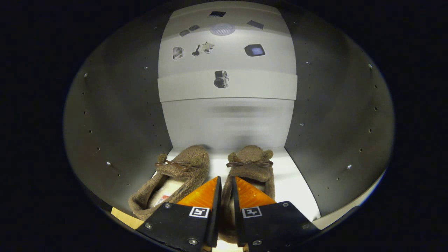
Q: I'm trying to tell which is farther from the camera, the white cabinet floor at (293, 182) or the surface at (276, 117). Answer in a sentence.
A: The surface at (276, 117) is more distant.
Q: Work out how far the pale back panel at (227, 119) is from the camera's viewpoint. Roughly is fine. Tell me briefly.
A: Somewhere near 11 inches.
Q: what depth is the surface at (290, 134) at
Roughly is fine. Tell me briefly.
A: Maybe 11 inches.
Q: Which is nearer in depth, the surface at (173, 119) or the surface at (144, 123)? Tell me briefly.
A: The surface at (144, 123), by the look of it.
